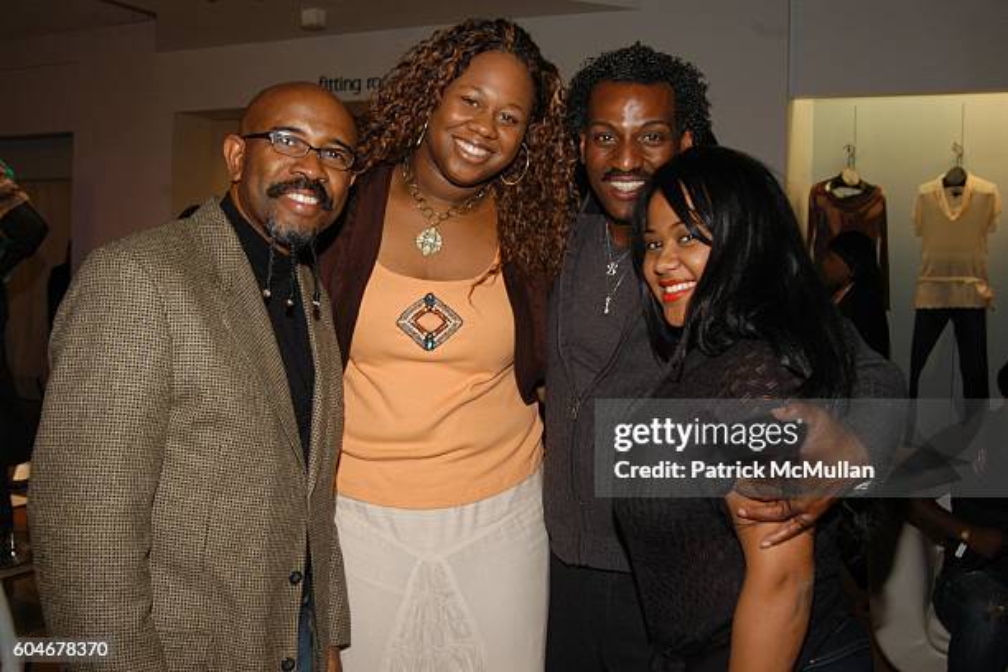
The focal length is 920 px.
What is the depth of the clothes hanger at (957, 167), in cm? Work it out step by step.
Edges: (959, 143), (947, 188)
Actual size ~ 29.6 cm
Size in the image = sqrt((959 - 947)**2 + (188 - 143)**2) = 47 px
Distance = focal length * actual size / size in the image = 920 * 29.6 / 47 = 579.4 cm
